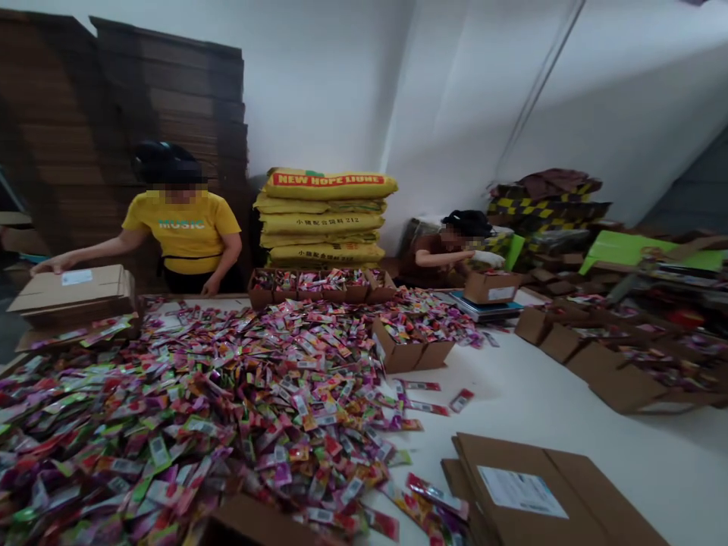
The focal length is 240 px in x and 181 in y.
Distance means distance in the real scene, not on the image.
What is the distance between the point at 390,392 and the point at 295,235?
4.552ft

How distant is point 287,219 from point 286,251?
12.61 inches

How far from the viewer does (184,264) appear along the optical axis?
0.97 metres

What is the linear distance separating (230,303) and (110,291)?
1.668ft

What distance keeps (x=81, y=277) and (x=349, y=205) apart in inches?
60.65

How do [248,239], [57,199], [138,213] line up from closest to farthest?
[138,213], [57,199], [248,239]

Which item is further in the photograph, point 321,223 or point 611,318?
point 321,223

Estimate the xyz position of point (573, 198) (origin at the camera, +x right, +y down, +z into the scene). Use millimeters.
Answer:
(2246, -1090, 3085)

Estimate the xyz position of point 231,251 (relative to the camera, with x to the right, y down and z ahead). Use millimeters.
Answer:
(-619, -132, 1020)

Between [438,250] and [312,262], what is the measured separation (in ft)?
3.23

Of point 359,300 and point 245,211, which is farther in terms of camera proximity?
point 245,211

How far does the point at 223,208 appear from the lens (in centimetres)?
93.9

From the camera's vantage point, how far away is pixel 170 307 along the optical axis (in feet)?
3.28

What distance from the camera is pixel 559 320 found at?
1160 millimetres

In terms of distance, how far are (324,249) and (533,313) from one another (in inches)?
50.04

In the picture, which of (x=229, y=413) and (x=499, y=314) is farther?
(x=499, y=314)

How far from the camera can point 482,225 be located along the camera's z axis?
135.0 cm

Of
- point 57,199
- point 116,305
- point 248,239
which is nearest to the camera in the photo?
point 116,305

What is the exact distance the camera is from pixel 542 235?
3.31m

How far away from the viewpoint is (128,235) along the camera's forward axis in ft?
2.85

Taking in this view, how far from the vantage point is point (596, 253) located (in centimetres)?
346.4

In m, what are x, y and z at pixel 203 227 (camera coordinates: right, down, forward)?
(-0.685, -0.258, 0.903)

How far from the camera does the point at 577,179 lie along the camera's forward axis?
9.361ft
